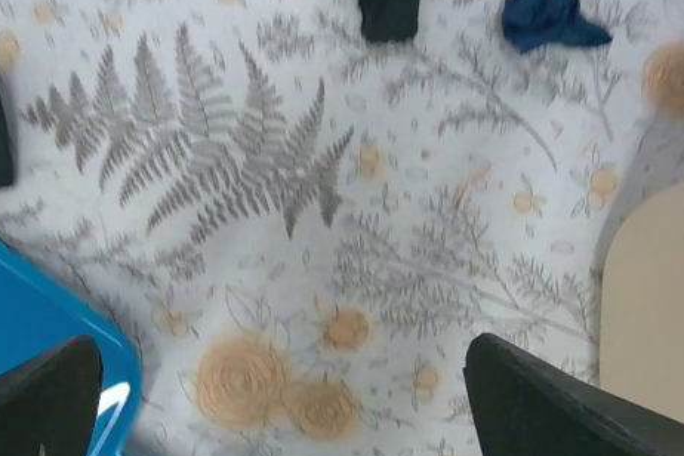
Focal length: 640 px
After exchanging the two side halves of this picture, would the left half contain the dustpan? Format: JSON
Answer:
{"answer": "no"}
If the gripper pushed the dustpan sideways away from itself, which way would the dustpan slide, right or left, from the camera's view? Format: JSON
Answer:
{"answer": "left"}
